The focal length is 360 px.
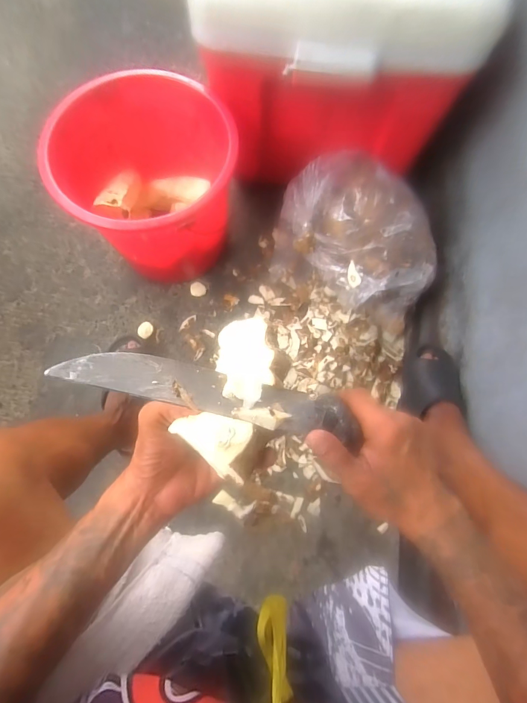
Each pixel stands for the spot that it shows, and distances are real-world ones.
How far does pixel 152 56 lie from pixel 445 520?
4.145ft

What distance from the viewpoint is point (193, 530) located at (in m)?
0.698

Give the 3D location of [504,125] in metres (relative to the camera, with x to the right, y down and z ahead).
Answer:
(0.425, -0.399, 0.637)

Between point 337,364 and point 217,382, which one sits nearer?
point 217,382

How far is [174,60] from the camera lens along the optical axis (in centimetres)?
99.6

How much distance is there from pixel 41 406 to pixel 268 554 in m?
0.551

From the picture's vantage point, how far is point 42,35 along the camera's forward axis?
3.281 ft

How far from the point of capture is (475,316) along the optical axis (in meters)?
0.666

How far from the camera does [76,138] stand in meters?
0.631

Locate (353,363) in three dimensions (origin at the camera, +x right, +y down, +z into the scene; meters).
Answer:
(0.192, 0.025, 0.777)

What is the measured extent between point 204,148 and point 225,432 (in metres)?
0.680

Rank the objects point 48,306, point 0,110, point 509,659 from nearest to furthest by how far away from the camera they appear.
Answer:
point 509,659 → point 48,306 → point 0,110

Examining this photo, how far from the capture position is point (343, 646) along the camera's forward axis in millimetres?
378

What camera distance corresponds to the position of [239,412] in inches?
9.49

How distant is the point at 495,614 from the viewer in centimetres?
25.3

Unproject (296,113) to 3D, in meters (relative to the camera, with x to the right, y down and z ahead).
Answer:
(0.061, -0.444, 0.673)

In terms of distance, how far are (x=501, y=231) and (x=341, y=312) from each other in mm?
314

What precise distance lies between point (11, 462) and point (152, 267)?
0.498 metres

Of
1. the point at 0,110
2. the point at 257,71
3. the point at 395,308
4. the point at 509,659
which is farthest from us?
the point at 0,110

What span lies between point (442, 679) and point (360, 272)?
1.896ft

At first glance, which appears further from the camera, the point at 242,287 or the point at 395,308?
the point at 242,287

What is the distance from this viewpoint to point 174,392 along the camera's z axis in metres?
0.216

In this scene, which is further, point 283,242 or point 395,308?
point 283,242
